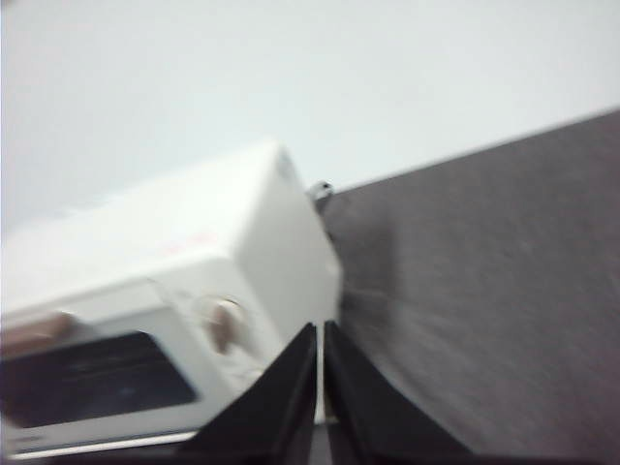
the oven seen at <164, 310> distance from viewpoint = 31.6 centimeters
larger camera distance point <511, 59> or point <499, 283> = point <511, 59>
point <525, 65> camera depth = 64.2 centimeters
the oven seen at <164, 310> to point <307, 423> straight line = 24.2 centimeters
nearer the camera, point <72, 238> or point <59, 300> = point <59, 300>
